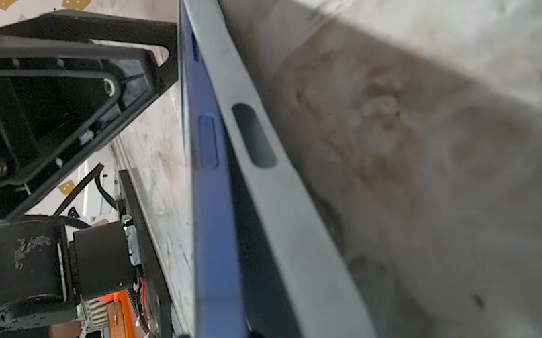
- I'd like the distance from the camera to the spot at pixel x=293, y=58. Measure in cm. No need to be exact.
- Roughly 12 cm
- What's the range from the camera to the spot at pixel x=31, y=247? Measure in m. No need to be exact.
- Roughly 0.39 m
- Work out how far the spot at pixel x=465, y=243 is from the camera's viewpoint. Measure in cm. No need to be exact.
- Roughly 8 cm
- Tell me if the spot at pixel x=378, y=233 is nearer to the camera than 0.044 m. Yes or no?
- No
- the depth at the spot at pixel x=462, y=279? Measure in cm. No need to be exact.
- Roughly 9 cm
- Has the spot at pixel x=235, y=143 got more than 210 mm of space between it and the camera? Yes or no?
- No
